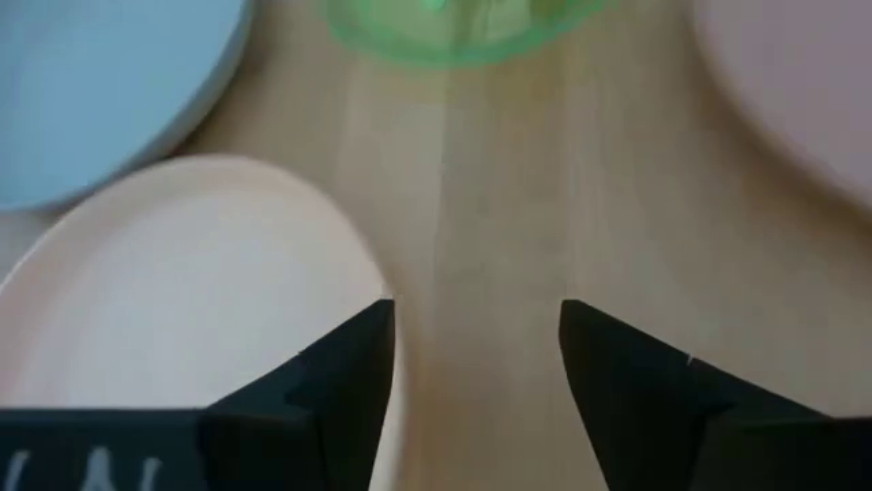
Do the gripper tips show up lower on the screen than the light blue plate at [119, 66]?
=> yes
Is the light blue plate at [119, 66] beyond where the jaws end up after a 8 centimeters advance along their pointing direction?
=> yes
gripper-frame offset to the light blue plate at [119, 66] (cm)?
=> left: 18.5, then up: 6.9, then forward: 15.9
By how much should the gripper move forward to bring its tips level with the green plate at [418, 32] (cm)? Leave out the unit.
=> 12.8
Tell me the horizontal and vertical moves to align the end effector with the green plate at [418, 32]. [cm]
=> left: 2.0, then up: 8.1
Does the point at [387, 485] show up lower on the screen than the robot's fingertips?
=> yes
